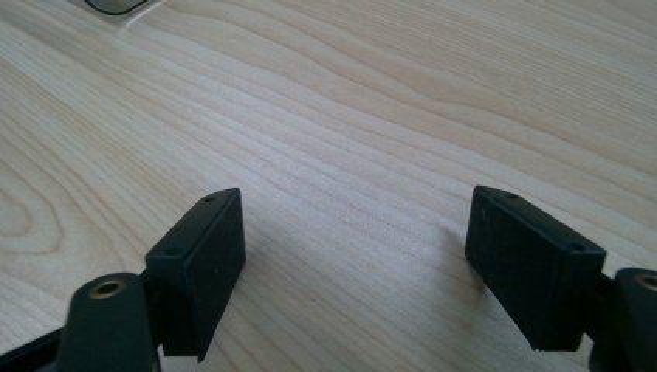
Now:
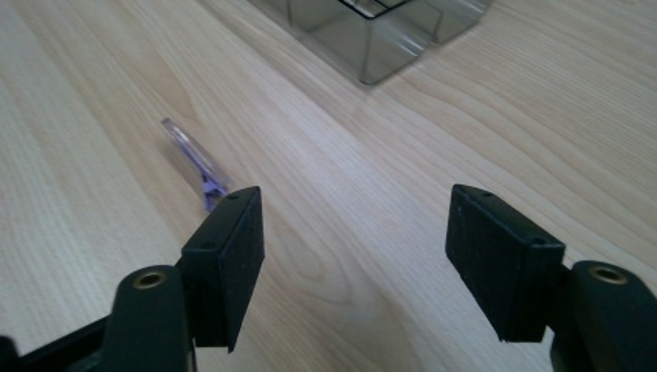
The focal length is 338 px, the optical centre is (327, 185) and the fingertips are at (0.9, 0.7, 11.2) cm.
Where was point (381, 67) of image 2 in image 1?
out of view
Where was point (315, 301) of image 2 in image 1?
[13, 258]
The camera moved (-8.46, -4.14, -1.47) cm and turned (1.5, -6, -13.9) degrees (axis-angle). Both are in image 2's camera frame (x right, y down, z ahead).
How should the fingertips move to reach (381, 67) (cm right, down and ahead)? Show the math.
In image 1: out of view, so can't triangulate
Depth: about 17.9 cm
Right of the camera = (x - centre x) * depth / focal length = (381 - 327) * 17.9 / 338 = 2.9 cm
Down from the camera = (y - centre y) * depth / focal length = (67 - 185) * 17.9 / 338 = -6.2 cm
Offset = (right, down, depth) - fingertips = (2.9, -6.2, 17.9) - (0.9, 0.7, 11.2) = (2.0, -6.9, 6.7) cm
Between the fingers? no
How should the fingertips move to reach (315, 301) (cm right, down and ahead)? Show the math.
In image 1: (13, 258)
Lens distortion: small
With the camera's turn undone = (13, 258) rotated by (-1.5, 6, 13.9) degrees = (64, 193)
Disparity in x = 64 - 315 = -251 px
Pixels from centre = 64 - 327 = -263 px
Depth = (focal length * move right - pixels from centre * move ahead) / disparity = (338 * (-8.46) - (-263) * (-1.47)) / (-251) = (-2859.48 - 386.61) / (-251) = -3246.09 / (-251) = 12.9 cm
Right of the camera = (x - centre x) * depth / focal length = (315 - 327) * 12.9 / 338 = -0.5 cm
Down from the camera = (y - centre y) * depth / focal length = (301 - 185) * 12.9 / 338 = 4.4 cm
Offset = (right, down, depth) - fingertips = (-0.5, 4.4, 12.9) - (0.9, 0.7, 11.2) = (-1.4, 3.7, 1.7) cm
Between the fingers? no
